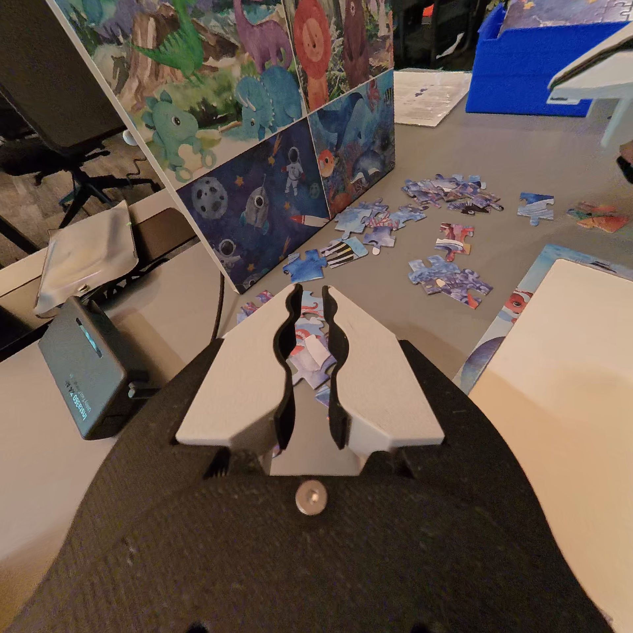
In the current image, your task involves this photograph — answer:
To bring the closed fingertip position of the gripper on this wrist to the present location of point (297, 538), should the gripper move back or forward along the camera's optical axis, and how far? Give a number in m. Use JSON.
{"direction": "back", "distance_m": 0.108}

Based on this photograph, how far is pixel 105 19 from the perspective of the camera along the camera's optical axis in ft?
0.472

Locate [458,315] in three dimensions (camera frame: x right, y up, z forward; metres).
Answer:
(0.124, 0.001, 0.232)

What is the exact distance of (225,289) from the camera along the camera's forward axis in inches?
11.24

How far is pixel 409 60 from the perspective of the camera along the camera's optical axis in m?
1.802

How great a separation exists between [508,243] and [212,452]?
0.328 meters

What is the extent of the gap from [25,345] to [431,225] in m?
0.463

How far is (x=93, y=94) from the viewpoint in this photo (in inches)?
6.66

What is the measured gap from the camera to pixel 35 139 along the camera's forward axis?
136.6cm

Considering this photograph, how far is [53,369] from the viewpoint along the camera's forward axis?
222mm

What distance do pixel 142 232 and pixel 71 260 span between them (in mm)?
88

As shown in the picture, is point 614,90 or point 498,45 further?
point 498,45

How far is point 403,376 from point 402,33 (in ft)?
7.886

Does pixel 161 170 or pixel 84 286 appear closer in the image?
pixel 161 170

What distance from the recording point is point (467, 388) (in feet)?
0.638

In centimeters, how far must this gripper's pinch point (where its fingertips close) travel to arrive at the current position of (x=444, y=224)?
22.9

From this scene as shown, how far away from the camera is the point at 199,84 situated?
0.185 m

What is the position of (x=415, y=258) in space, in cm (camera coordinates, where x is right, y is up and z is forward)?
(10.4, 6.1, 28.0)

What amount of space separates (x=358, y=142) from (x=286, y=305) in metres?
0.294

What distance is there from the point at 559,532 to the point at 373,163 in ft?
1.265

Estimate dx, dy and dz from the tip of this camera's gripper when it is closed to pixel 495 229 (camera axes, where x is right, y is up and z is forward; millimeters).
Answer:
(195, 80, 137)

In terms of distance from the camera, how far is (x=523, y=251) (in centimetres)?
26.7

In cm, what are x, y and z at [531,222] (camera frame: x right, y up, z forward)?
(23.3, 10.3, 28.8)

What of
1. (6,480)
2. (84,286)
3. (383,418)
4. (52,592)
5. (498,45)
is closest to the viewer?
(52,592)

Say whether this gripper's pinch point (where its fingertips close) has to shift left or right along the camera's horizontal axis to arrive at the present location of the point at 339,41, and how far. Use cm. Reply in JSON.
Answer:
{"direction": "right", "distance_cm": 2.2}

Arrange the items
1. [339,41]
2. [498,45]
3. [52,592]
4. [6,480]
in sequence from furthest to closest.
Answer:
1. [498,45]
2. [339,41]
3. [6,480]
4. [52,592]

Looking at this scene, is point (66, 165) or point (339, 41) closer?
point (339, 41)
